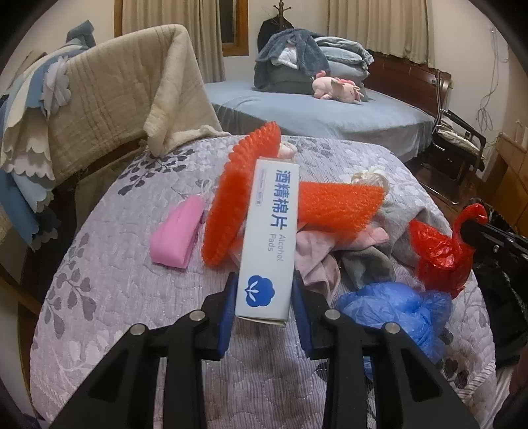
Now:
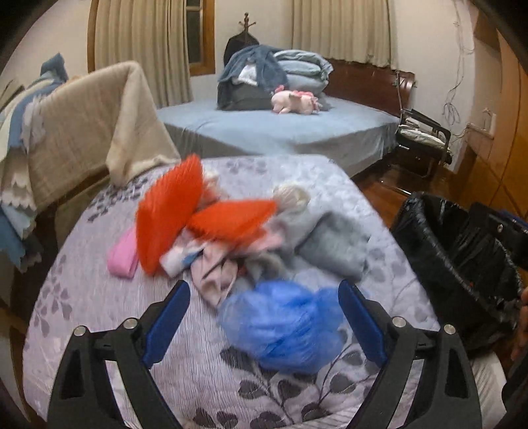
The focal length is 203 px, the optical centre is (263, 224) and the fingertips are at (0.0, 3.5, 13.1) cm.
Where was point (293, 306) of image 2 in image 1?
[412, 311]
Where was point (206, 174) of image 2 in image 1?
[281, 146]
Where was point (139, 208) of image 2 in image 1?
[227, 171]
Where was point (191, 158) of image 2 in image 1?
[272, 124]
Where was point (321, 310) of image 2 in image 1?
[435, 316]
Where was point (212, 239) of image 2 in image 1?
[301, 227]
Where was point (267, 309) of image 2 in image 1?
[392, 314]
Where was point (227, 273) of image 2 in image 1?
[330, 269]
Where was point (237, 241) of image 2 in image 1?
[343, 231]
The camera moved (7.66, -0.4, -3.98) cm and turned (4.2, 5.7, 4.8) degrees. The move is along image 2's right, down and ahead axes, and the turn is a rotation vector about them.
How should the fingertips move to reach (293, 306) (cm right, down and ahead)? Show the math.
Same point in image 1: (412, 311)
Lens distortion: too large to triangulate
Depth ≈ 15.2 cm
Right of the camera ≈ 2.4 cm
Down from the camera ≈ 6.5 cm
From the fingertips = (right, down, depth) - fingertips = (2.4, 6.5, 15.2) - (0.0, 3.5, 13.1) = (2.4, 3.0, 2.1) cm
Is that point where the fingertips would close? no
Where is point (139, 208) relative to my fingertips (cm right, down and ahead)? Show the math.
Same point in image 1: (227, 171)
Lens distortion: too large to triangulate
Depth ≈ 15.0 cm
Right of the camera ≈ -10.7 cm
Down from the camera ≈ -1.4 cm
From the fingertips = (right, down, depth) - fingertips = (-10.7, -1.4, 15.0) - (0.0, 3.5, 13.1) = (-10.7, -4.9, 1.9) cm
Is that point where the fingertips would close? no
